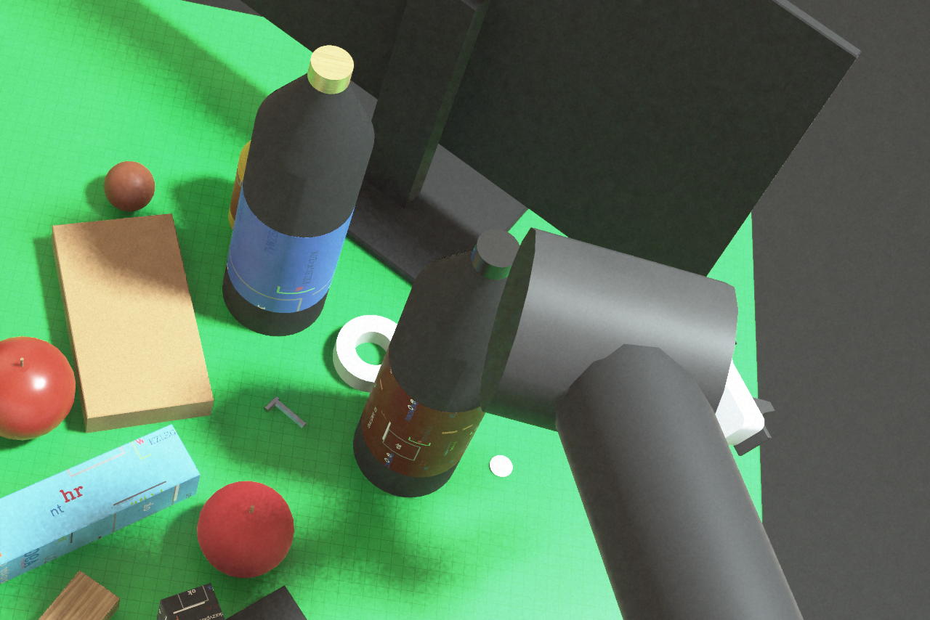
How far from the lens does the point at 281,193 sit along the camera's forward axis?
1171 millimetres

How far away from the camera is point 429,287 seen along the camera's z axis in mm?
1102

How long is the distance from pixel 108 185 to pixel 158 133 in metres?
0.096

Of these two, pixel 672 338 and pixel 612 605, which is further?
pixel 612 605

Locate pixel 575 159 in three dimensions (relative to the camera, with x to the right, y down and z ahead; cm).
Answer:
(8.9, -12.1, 128.9)

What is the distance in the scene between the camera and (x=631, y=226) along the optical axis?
1.305 metres

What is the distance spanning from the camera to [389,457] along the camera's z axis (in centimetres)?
124.8

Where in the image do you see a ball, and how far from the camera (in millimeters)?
(129, 186), 1339 millimeters

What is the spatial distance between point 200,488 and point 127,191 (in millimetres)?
262

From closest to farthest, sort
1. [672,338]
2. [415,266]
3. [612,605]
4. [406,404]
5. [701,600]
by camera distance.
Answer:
[701,600] < [672,338] < [406,404] < [612,605] < [415,266]

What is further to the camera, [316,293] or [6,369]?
[316,293]

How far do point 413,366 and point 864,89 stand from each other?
1847mm

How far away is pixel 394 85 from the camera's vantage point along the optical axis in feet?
4.323

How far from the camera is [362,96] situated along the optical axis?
1.479m

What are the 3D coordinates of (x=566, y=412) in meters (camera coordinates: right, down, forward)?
(0.055, 0.055, 0.865)

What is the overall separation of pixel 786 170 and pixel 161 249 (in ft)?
5.061

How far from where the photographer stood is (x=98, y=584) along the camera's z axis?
118.1 cm

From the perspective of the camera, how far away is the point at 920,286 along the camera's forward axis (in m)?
2.588
